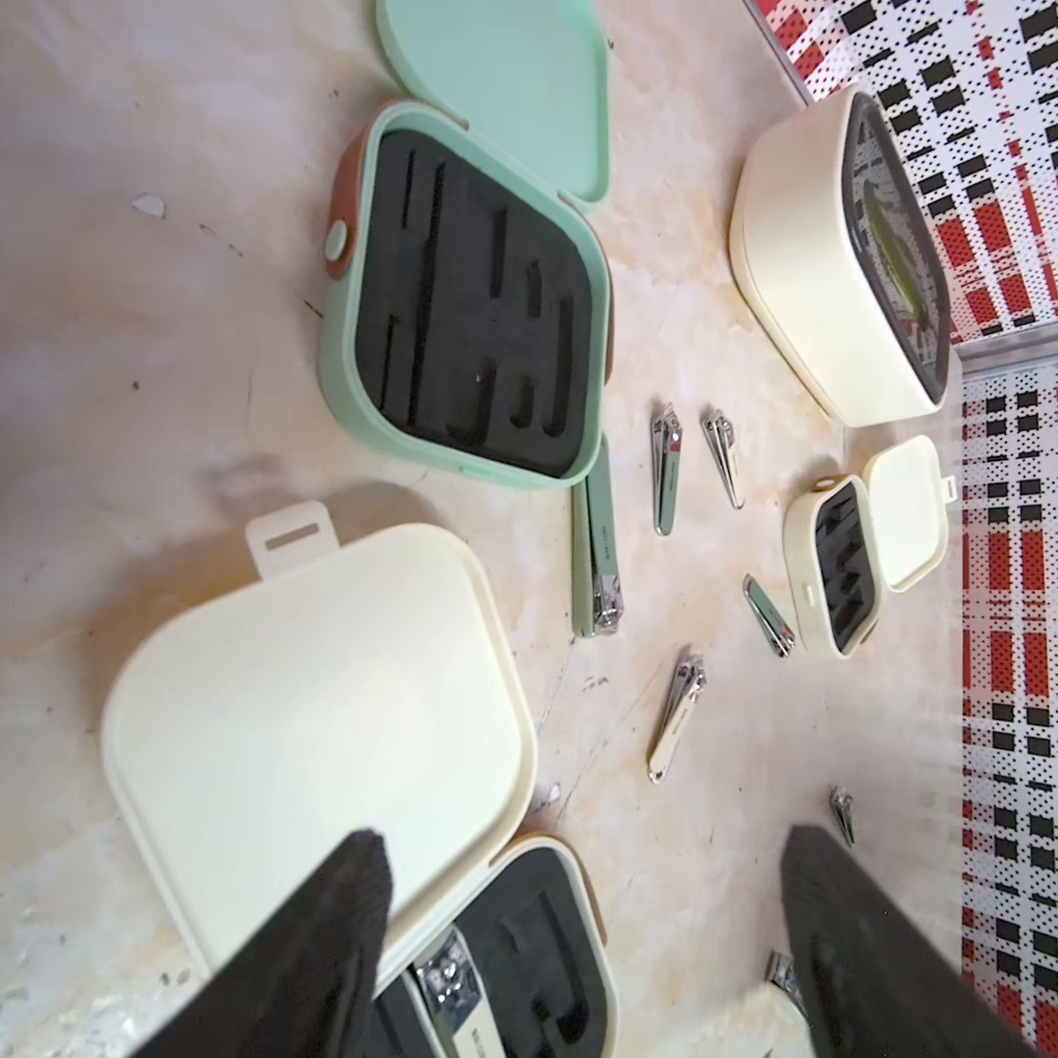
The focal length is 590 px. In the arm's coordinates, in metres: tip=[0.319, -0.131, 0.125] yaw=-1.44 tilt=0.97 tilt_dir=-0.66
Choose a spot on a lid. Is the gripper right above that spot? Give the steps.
Lid: at (319, 711)
Where the gripper would land: (303, 751)
Offset right in the image: about 0.004 m
Offset up in the image: about 0.011 m
Image right, in the arm's axes = (cos(yaw), sin(yaw)) = (cos(-1.44), sin(-1.44)) = (0.130, -0.991)
Image up, in the arm's axes = (-sin(yaw), cos(yaw)) = (0.991, 0.130)
Move = offset right * image right + offset up * image up = 0.004 * (0.130, -0.991) + 0.011 * (0.991, 0.130) = (0.011, -0.003) m
Goal = tip + move = (0.319, -0.131) + (0.011, -0.003) = (0.330, -0.134) m
Length of the move = sqrt(0.011^2 + (-0.003)^2) = 0.011 m
Lined up (within 0.02 m)? 0.011 < 0.02, so yes
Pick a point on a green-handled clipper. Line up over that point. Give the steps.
Green-handled clipper: at (595, 578)
Where the gripper would land: (303, 751)
Offset right in the image: about 0.111 m
Offset up in the image: about 0.051 m
Image right, in the arm's axes = (cos(yaw), sin(yaw)) = (cos(-1.44), sin(-1.44)) = (0.130, -0.991)
Image up, in the arm's axes = (-sin(yaw), cos(yaw)) = (0.991, 0.130)
Move = offset right * image right + offset up * image up = 0.111 * (0.130, -0.991) + 0.051 * (0.991, 0.130) = (0.065, -0.103) m
Goal = tip + move = (0.319, -0.131) + (0.065, -0.103) = (0.384, -0.234) m
Length of the move = sqrt(0.065^2 + (-0.103)^2) = 0.122 m
Already lined up (within 0.02 m)? 0.122 >= 0.02, so no
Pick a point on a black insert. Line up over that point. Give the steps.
Black insert: at (478, 284)
Where the gripper would land: (303, 751)
Offset right in the image: about 0.047 m
Offset up in the image: about 0.148 m
Image right, in the arm's axes = (cos(yaw), sin(yaw)) = (cos(-1.44), sin(-1.44)) = (0.130, -0.991)
Image up, in the arm's axes = (-sin(yaw), cos(yaw)) = (0.991, 0.130)
Move = offset right * image right + offset up * image up = 0.047 * (0.130, -0.991) + 0.148 * (0.991, 0.130) = (0.153, -0.027) m
Goal = tip + move = (0.319, -0.131) + (0.153, -0.027) = (0.472, -0.158) m
Length of the move = sqrt(0.153^2 + (-0.027)^2) = 0.155 m
Already lined up (within 0.02 m)? 0.155 >= 0.02, so no
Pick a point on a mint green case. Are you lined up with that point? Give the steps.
Mint green case: at (507, 63)
Where the gripper would land: (303, 751)
Offset right in the image: about 0.054 m
Offset up in the image: about 0.235 m
Image right, in the arm's axes = (cos(yaw), sin(yaw)) = (cos(-1.44), sin(-1.44)) = (0.130, -0.991)
Image up, in the arm's axes = (-sin(yaw), cos(yaw)) = (0.991, 0.130)
Move = offset right * image right + offset up * image up = 0.054 * (0.130, -0.991) + 0.235 * (0.991, 0.130) = (0.240, -0.023) m
Goal = tip + move = (0.319, -0.131) + (0.240, -0.023) = (0.559, -0.154) m
Length of the move = sqrt(0.240^2 + (-0.023)^2) = 0.241 m
Lined up (within 0.02 m)? 0.241 >= 0.02, so no
